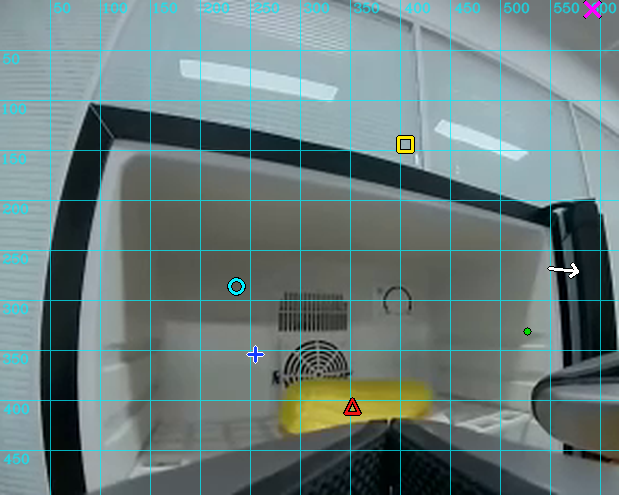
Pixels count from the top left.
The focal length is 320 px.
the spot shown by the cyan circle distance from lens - 37 centimetres
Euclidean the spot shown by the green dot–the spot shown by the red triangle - 20 centimetres
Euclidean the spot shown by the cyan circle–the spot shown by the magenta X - 266 centimetres
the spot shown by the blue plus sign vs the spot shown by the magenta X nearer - the spot shown by the blue plus sign
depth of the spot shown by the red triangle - 23 centimetres
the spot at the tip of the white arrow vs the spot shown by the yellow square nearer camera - the spot at the tip of the white arrow
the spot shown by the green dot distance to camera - 27 centimetres
